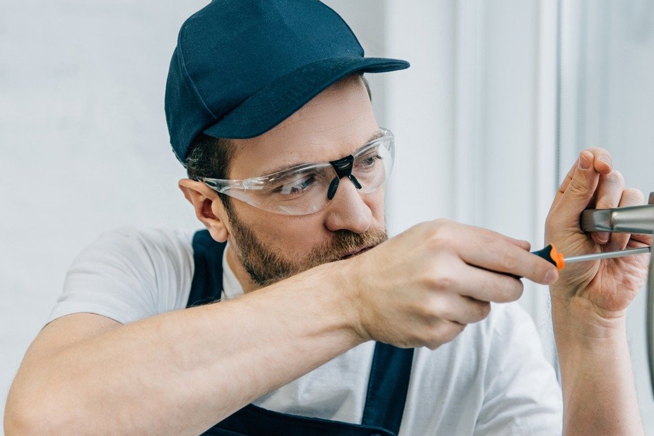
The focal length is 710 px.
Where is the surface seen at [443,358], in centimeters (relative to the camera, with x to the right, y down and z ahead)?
(21, 25, 124)

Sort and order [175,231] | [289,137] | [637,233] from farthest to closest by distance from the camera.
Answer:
[175,231] → [289,137] → [637,233]

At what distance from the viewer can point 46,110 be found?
2.04 m

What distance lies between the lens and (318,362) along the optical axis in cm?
82

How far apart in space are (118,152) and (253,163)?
106cm

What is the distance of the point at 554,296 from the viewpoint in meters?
0.97

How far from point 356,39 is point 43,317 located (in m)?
1.37

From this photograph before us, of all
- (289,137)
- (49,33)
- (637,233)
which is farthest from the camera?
(49,33)

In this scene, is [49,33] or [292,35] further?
[49,33]

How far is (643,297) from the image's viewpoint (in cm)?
110

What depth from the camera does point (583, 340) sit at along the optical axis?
3.15ft

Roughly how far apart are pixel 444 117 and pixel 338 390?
3.20 feet

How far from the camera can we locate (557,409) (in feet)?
3.87

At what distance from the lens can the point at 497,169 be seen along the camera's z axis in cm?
177

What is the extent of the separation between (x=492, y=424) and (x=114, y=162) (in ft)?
4.41

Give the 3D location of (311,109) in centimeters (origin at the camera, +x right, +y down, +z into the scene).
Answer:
(-2, -17, 108)

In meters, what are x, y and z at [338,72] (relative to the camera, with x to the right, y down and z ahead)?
(0.02, -0.21, 1.04)

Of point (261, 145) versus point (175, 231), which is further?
point (175, 231)

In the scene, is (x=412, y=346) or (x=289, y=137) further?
(x=289, y=137)

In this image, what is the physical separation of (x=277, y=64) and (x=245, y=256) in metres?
0.34

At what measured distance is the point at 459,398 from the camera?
124cm

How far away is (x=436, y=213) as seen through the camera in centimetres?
200

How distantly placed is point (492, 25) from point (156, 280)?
3.36 feet
